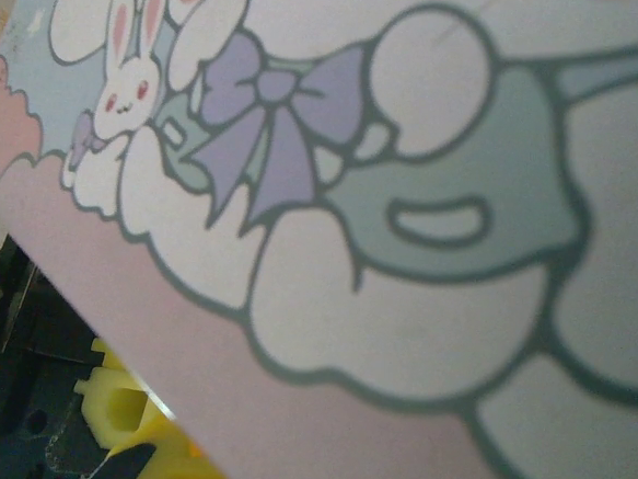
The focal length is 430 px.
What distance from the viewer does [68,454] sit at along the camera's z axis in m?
0.11

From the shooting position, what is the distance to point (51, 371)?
113mm

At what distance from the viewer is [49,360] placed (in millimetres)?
113

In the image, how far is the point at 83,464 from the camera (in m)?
0.11
